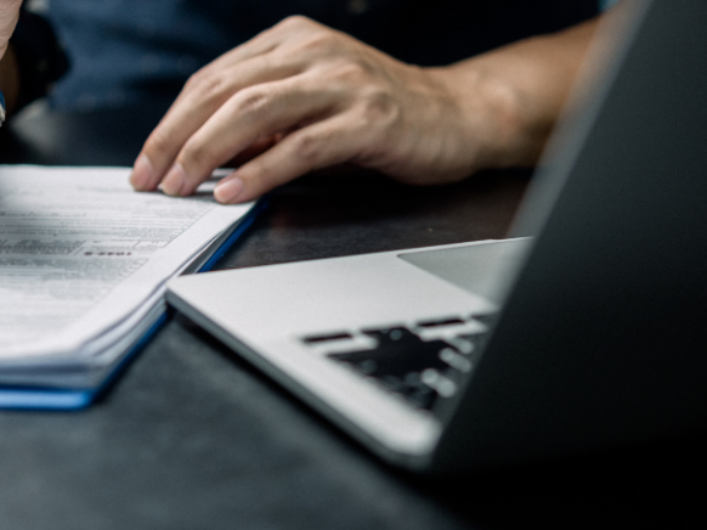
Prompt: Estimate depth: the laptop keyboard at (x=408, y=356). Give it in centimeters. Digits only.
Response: 48.5

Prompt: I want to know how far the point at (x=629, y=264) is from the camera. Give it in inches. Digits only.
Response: 16.5

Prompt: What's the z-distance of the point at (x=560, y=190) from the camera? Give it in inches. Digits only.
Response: 15.5

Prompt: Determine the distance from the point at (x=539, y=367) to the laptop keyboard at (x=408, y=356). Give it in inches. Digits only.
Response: 2.9

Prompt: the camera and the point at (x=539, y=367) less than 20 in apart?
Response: yep

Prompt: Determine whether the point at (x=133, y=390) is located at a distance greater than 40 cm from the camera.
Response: yep

